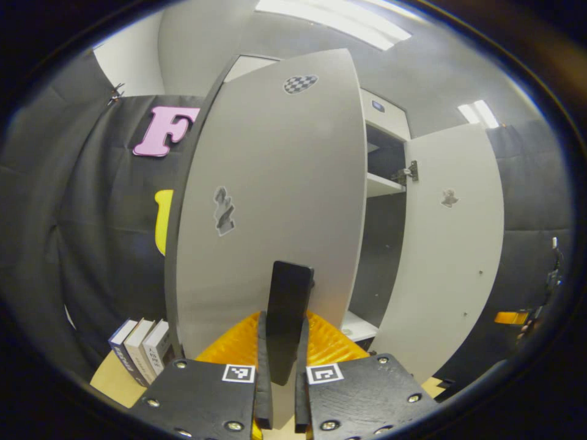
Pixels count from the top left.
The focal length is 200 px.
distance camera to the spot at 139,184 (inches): 18.6
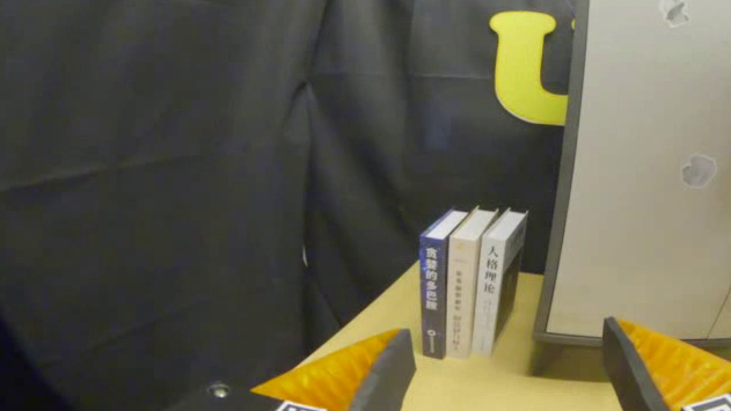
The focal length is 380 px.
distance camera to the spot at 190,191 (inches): 31.7
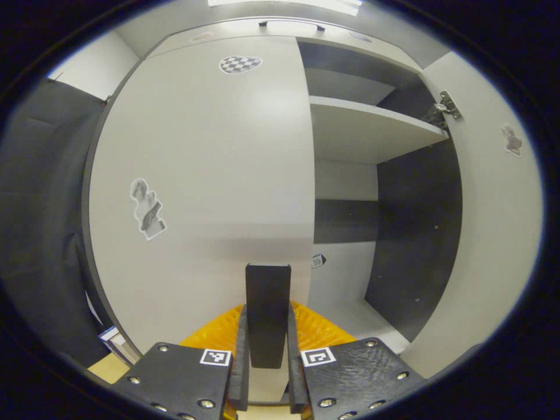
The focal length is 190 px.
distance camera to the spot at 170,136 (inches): 5.9
